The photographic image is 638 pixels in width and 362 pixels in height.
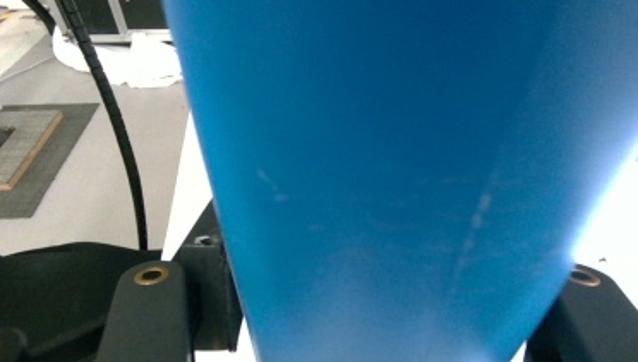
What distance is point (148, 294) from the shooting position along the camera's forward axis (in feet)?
0.221

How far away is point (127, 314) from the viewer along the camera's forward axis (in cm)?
6.2

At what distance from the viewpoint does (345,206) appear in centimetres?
4.4

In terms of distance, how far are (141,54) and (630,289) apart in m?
1.874

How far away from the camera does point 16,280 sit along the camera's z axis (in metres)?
0.313

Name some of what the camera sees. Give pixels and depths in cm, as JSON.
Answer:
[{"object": "blue bottle", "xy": [390, 181], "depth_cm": 4.1}]

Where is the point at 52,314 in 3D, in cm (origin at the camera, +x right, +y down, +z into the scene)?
(-22.3, 11.2, 29.9)

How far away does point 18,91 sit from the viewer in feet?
5.391

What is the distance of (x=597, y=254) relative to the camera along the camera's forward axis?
226mm

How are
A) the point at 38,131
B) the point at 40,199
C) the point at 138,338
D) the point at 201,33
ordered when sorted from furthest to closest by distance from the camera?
the point at 38,131 > the point at 40,199 > the point at 138,338 > the point at 201,33

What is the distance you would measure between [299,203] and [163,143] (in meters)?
1.497

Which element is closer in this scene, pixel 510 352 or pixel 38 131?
pixel 510 352

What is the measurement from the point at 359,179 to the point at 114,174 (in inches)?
56.87

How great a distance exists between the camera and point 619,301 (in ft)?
0.223

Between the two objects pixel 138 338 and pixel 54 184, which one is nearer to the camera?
pixel 138 338

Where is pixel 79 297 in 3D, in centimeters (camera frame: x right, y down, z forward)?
(-20.9, 10.2, 31.4)

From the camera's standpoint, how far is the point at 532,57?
0.110 feet

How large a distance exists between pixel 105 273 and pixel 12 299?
0.231 ft
